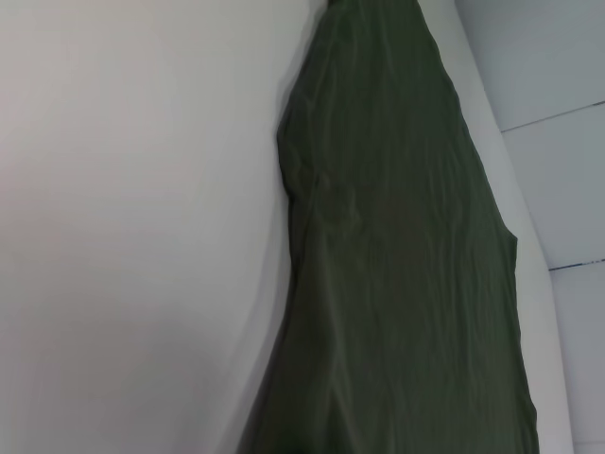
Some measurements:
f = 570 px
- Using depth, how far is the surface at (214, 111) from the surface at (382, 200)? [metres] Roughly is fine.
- Estimated: 0.17 metres.
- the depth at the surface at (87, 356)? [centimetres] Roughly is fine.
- It's about 15 centimetres away.
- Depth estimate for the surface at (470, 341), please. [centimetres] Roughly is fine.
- The surface at (470, 341) sits about 49 centimetres away.
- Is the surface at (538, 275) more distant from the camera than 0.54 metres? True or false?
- True
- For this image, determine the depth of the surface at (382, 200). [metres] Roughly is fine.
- I'd say 0.37 metres.
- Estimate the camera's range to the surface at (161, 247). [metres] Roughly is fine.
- 0.18 metres.
